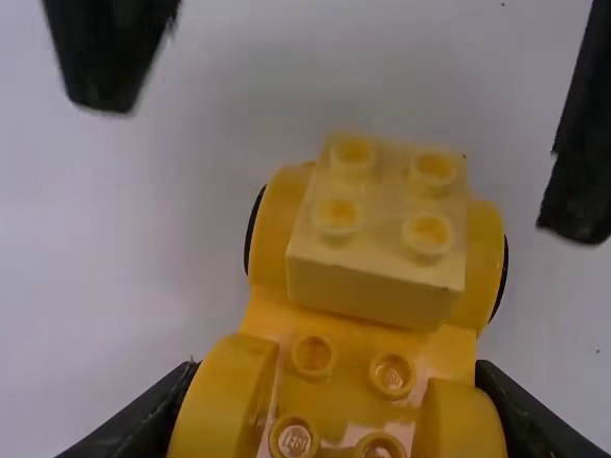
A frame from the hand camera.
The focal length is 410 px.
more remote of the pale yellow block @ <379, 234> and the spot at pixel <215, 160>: the spot at pixel <215, 160>
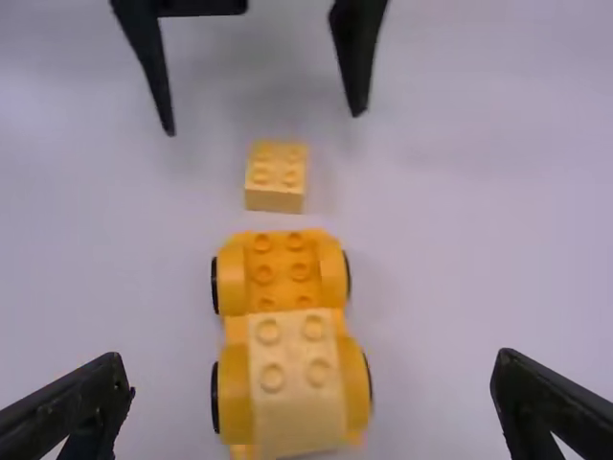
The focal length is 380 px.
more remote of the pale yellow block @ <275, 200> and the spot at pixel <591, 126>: the spot at pixel <591, 126>
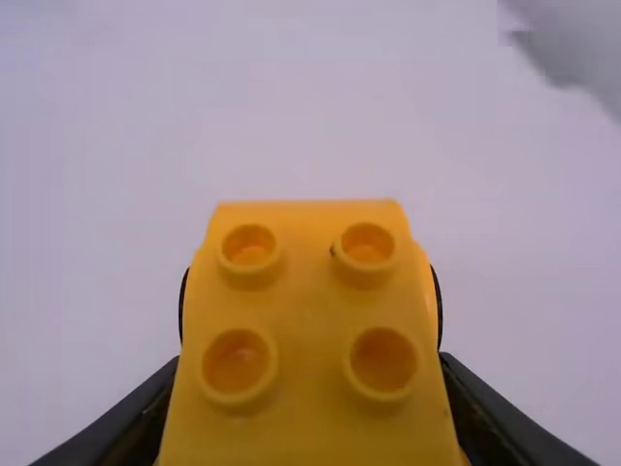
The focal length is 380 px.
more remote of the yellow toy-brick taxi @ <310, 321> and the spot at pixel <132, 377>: the spot at pixel <132, 377>
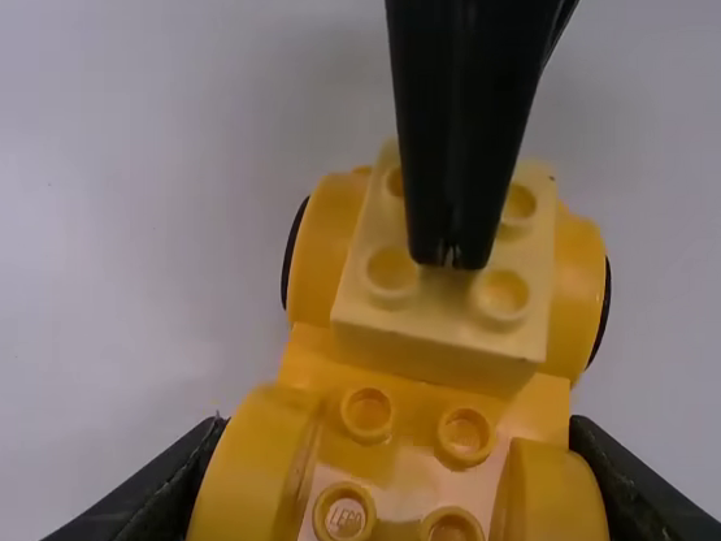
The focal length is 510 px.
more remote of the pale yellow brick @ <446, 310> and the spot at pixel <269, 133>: the spot at pixel <269, 133>
